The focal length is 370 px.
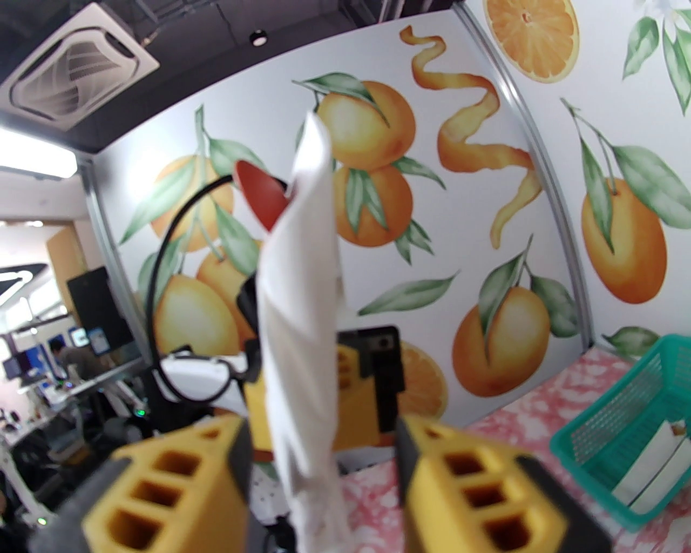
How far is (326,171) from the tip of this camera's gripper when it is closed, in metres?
0.093

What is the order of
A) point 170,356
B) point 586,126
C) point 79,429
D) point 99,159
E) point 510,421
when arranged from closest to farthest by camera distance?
point 170,356
point 586,126
point 510,421
point 99,159
point 79,429

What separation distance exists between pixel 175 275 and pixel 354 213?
0.415 m

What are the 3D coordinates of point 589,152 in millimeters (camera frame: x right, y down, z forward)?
(540, -221, 548)

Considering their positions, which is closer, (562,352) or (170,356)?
(170,356)

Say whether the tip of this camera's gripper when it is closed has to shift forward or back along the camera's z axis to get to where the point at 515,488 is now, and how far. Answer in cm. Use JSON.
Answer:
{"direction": "back", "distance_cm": 3.8}

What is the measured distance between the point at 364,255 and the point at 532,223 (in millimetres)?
413

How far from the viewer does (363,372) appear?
0.162 meters

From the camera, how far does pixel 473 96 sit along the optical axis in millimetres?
720

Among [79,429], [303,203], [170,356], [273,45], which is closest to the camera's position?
[303,203]

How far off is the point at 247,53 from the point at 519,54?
11.568 ft

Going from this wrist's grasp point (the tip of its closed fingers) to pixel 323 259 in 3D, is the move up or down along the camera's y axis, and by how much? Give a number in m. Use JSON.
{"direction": "up", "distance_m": 0.049}

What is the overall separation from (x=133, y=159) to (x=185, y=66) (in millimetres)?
3242

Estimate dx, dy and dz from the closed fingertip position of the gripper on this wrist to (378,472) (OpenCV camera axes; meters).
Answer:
(0.114, 0.411, 0.583)

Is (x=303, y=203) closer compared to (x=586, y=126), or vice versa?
(x=303, y=203)

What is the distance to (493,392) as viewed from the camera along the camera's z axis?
769 millimetres

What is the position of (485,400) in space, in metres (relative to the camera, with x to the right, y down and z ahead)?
(0.396, 0.344, 0.770)

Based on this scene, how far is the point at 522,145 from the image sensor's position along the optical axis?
72.6cm

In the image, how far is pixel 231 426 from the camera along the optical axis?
0.082 m

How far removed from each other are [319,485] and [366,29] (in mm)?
870

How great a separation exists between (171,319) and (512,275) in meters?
0.787

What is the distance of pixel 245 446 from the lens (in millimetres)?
89

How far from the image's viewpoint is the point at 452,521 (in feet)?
0.161

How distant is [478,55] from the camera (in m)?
0.710

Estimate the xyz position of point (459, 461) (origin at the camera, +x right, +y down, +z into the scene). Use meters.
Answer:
(0.031, 0.046, 0.068)

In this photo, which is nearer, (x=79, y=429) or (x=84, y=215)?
(x=79, y=429)

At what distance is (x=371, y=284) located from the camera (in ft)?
2.468
